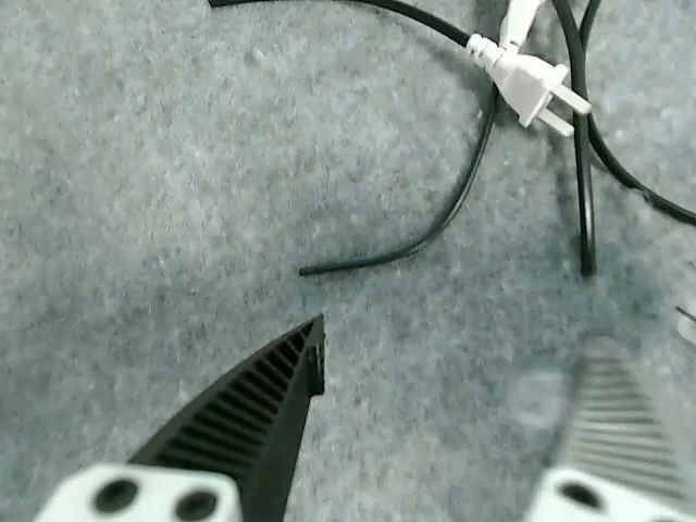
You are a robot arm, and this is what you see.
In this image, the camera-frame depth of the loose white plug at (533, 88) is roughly 18.2 centimetres.
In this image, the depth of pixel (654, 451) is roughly 8.2 centimetres.
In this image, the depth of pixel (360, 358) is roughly 20.1 centimetres.
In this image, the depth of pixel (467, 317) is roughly 19.7 centimetres.
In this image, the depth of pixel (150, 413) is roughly 21.1 centimetres.
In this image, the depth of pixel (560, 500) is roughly 7.0 centimetres.
